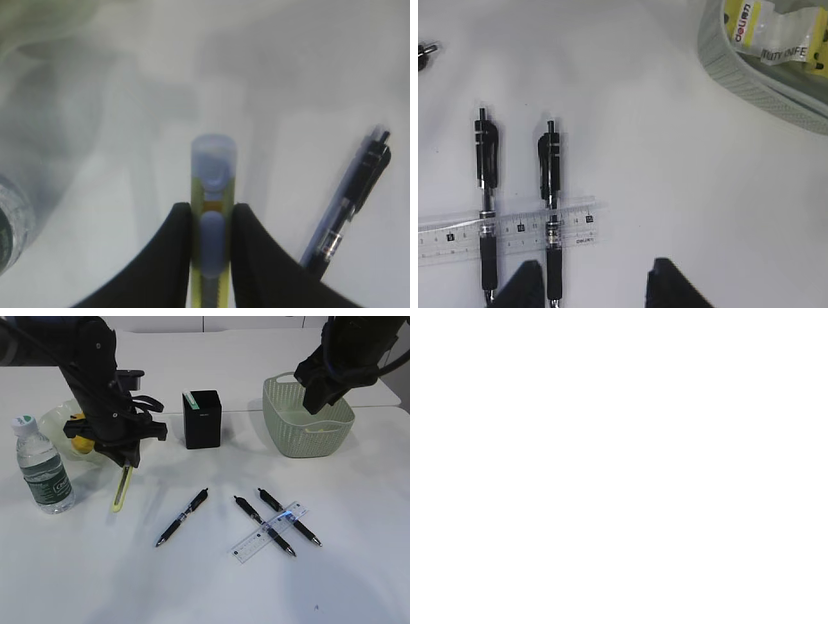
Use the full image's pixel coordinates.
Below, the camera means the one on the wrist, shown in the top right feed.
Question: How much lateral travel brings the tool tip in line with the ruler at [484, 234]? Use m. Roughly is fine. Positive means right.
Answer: -0.08

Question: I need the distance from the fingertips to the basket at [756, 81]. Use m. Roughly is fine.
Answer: 0.18

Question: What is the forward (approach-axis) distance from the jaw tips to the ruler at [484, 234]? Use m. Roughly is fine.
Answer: 0.18

